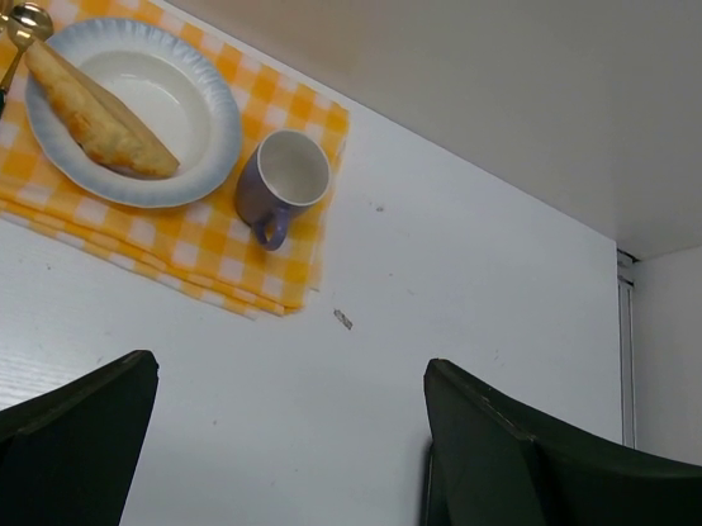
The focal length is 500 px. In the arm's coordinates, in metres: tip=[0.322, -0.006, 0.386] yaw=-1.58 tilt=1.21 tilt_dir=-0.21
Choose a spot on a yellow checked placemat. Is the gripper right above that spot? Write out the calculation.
Yellow checked placemat: pixel (194, 247)
Going straight down, the gripper lands at: (116, 420)
Error right in the picture ≈ 0.057 m
Error up in the picture ≈ 0.180 m
Picture right, in the arm's axes = (cos(yaw), sin(yaw)) = (cos(-1.58), sin(-1.58)) = (-0.009, -1.000)
Picture up, in the arm's axes = (-sin(yaw), cos(yaw)) = (1.000, -0.009)
Move = error right × picture right + error up × picture up = 0.057 × (-0.009, -1.000) + 0.180 × (1.000, -0.009) = (0.179, -0.059) m
New position = tip + move = (0.322, -0.006) + (0.179, -0.059) = (0.501, -0.065) m
Distance to move = √(0.179² + (-0.059)²) = 0.188 m
Lined up (within 0.02 m)? 0.188 ≥ 0.02, so no
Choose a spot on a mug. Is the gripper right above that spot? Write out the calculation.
Mug: pixel (284, 180)
Going straight down, the gripper lands at: (116, 420)
Error right in the picture ≈ 0.146 m
Error up in the picture ≈ 0.268 m
Picture right, in the arm's axes = (cos(yaw), sin(yaw)) = (cos(-1.58), sin(-1.58)) = (-0.009, -1.000)
Picture up, in the arm's axes = (-sin(yaw), cos(yaw)) = (1.000, -0.009)
Move = error right × picture right + error up × picture up = 0.146 × (-0.009, -1.000) + 0.268 × (1.000, -0.009) = (0.267, -0.148) m
New position = tip + move = (0.322, -0.006) + (0.267, -0.148) = (0.589, -0.154) m
Distance to move = √(0.267² + (-0.148)²) = 0.305 m
Lined up (within 0.02 m)? 0.305 ≥ 0.02, so no
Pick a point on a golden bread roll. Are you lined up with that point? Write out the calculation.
Golden bread roll: pixel (100, 123)
Going straight down, the gripper lands at: (116, 420)
Error right in the picture ≈ -0.052 m
Error up in the picture ≈ 0.251 m
Picture right, in the arm's axes = (cos(yaw), sin(yaw)) = (cos(-1.58), sin(-1.58)) = (-0.009, -1.000)
Picture up, in the arm's axes = (-sin(yaw), cos(yaw)) = (1.000, -0.009)
Move = error right × picture right + error up × picture up = -0.052 × (-0.009, -1.000) + 0.251 × (1.000, -0.009) = (0.251, 0.050) m
New position = tip + move = (0.322, -0.006) + (0.251, 0.050) = (0.573, 0.044) m
Distance to move = √(0.251² + 0.050²) = 0.256 m
Lined up (within 0.02 m)? 0.256 ≥ 0.02, so no
